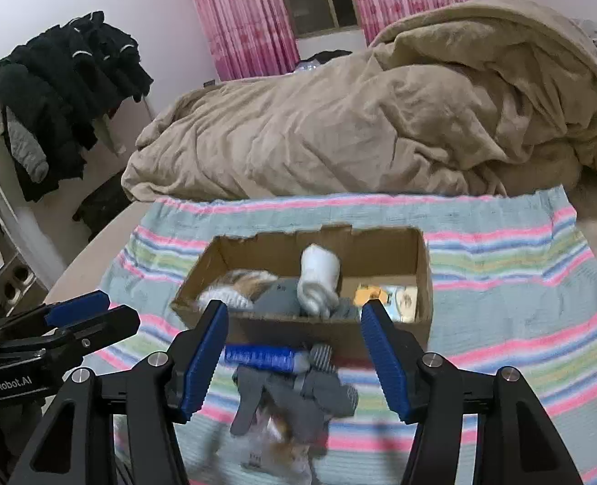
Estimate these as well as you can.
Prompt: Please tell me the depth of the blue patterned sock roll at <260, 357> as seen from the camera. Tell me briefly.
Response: About 226 mm from the camera.

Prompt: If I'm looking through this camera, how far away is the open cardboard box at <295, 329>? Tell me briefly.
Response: 230 mm, roughly.

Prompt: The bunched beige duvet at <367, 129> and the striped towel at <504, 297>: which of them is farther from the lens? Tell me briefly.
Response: The bunched beige duvet.

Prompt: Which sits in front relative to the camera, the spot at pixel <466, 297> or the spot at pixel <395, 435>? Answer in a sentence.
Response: The spot at pixel <395, 435> is closer to the camera.

